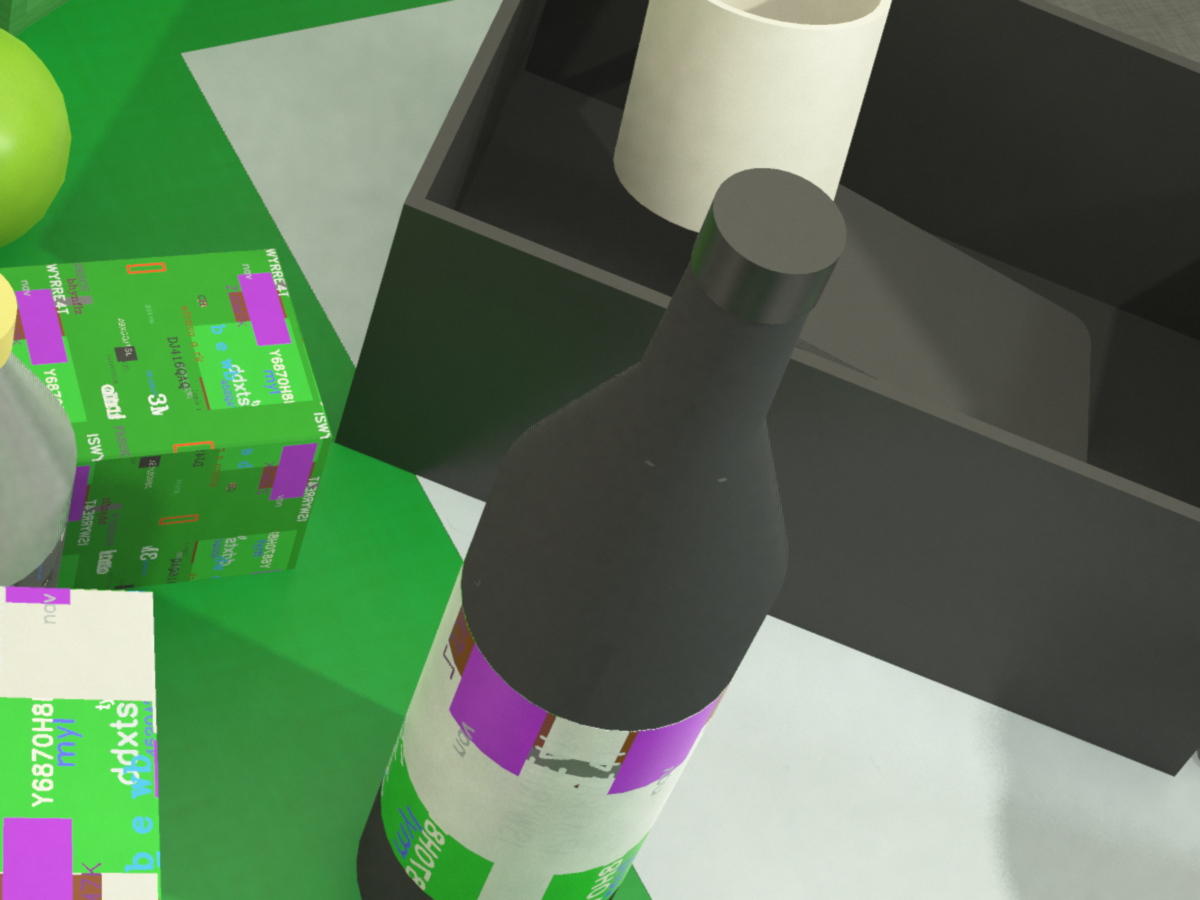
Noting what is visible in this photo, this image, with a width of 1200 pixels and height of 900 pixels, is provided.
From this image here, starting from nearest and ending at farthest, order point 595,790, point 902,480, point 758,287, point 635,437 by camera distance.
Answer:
point 758,287
point 635,437
point 595,790
point 902,480

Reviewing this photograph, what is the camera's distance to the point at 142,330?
811 millimetres

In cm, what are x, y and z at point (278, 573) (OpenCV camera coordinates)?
(-10.2, 3.9, 85.8)

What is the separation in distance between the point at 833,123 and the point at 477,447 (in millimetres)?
154

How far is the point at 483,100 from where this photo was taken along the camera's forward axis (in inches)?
34.60

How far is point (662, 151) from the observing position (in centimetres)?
85.9

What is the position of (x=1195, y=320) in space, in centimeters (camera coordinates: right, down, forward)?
(22.3, -4.9, 101.3)

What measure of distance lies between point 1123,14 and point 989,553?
1414 millimetres

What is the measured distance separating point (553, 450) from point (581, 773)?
0.094 metres

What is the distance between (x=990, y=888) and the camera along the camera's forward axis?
0.854 m

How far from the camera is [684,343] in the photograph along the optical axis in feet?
1.966

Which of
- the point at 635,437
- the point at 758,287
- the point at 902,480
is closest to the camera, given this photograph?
the point at 758,287

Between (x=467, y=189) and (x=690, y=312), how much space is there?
0.385m

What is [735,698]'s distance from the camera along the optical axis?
0.873m

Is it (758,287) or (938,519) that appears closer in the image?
(758,287)

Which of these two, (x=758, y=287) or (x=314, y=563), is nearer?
(x=758, y=287)

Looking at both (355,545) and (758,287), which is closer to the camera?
(758,287)

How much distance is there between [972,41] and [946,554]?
0.664ft

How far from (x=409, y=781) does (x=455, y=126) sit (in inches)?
8.18

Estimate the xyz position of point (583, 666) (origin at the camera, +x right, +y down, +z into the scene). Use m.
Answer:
(-0.004, 0.052, 0.654)

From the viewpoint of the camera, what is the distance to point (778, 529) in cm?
65.8

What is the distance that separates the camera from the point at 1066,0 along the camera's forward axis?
216.4 cm

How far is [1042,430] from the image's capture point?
3.082 ft
